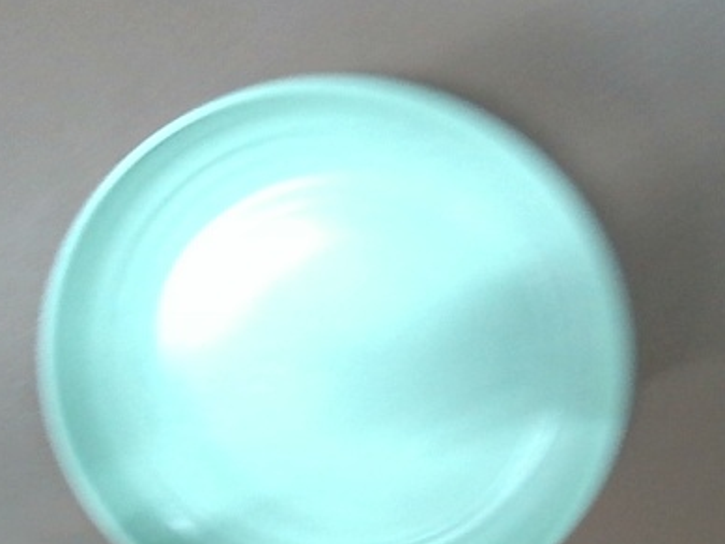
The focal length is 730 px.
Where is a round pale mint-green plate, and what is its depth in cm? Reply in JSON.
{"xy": [335, 326], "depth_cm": 26.5}
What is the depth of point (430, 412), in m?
0.271
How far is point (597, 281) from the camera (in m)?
0.242
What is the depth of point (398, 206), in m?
0.252
